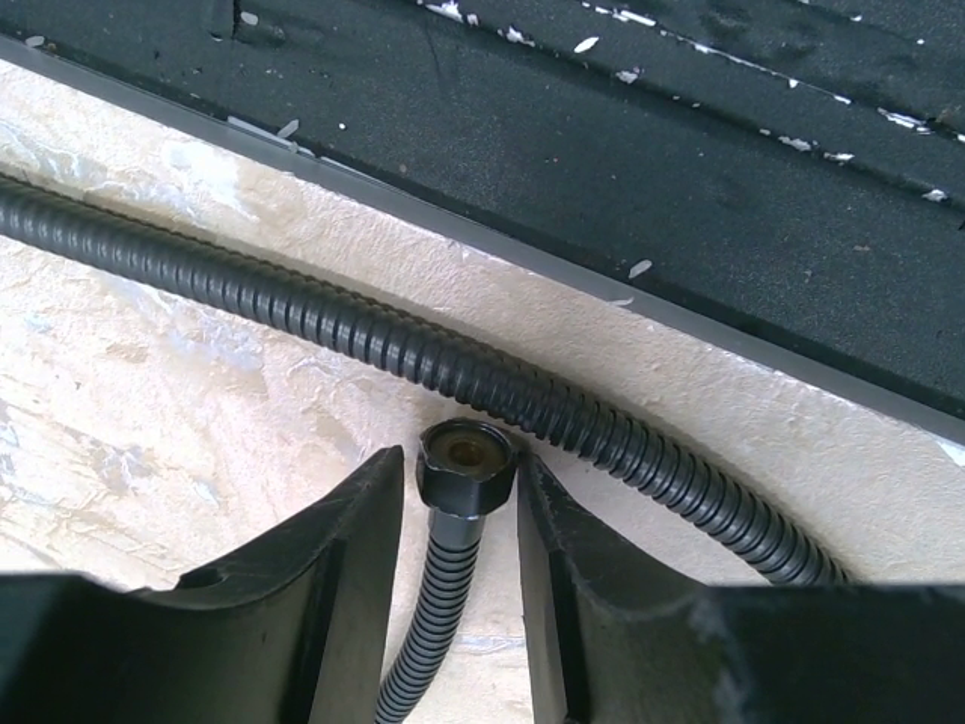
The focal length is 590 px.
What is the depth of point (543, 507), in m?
0.103
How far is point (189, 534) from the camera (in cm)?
19.8
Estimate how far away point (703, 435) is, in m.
0.136
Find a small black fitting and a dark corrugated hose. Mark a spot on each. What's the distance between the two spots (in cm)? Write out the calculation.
Small black fitting: pixel (468, 459), depth ≈ 13.8 cm
Dark corrugated hose: pixel (454, 365), depth ≈ 13.2 cm
Offset in the image plane ≈ 2.2 cm
Depth offset = 13.8 − 13.2 = 0.6 cm
Distance = √(offset in the image plane² + depth offset²) = √(2.2² + 0.6²) = 2.3 cm
